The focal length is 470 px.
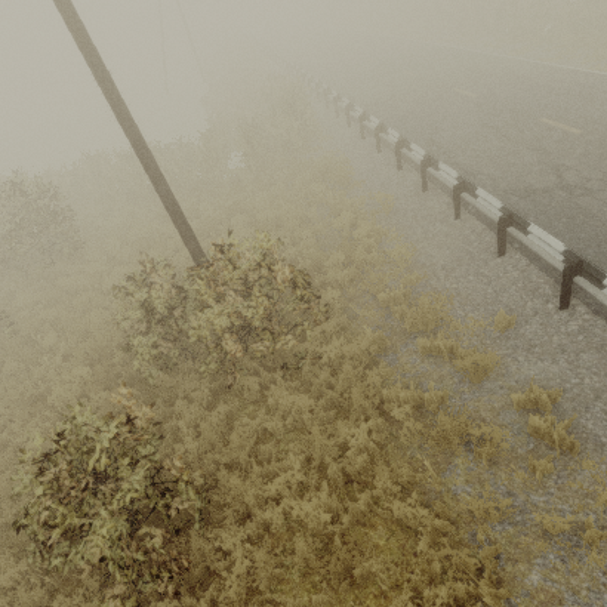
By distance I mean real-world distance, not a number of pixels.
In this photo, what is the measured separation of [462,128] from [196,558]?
15.0 meters

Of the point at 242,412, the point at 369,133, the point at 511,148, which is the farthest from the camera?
the point at 369,133

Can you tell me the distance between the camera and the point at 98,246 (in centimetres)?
1641

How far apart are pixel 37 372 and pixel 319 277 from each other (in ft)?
22.0

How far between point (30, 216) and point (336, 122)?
13132 millimetres

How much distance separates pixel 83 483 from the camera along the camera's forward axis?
5062 mm

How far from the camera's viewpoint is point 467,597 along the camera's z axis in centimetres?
508

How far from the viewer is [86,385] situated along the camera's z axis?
31.8ft

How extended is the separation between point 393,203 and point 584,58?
42.4 ft

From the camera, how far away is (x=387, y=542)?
5864 mm

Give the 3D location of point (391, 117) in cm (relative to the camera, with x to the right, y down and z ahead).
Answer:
(330, -709, 1917)

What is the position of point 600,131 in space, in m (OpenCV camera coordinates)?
(7.59, -4.39, 13.31)

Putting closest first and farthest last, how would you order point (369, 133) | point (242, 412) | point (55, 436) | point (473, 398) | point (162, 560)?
1. point (55, 436)
2. point (162, 560)
3. point (473, 398)
4. point (242, 412)
5. point (369, 133)

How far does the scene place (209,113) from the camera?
31.2 meters

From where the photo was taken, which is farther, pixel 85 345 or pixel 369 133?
pixel 369 133

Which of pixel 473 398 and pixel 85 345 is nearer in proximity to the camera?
pixel 473 398

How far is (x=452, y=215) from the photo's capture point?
12014mm

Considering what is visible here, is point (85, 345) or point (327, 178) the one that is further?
point (327, 178)

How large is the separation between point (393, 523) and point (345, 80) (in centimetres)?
2545

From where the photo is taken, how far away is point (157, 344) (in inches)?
351

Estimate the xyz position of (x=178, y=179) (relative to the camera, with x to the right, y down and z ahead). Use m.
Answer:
(-5.17, -5.01, 19.37)

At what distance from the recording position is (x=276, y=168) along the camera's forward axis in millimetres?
17868
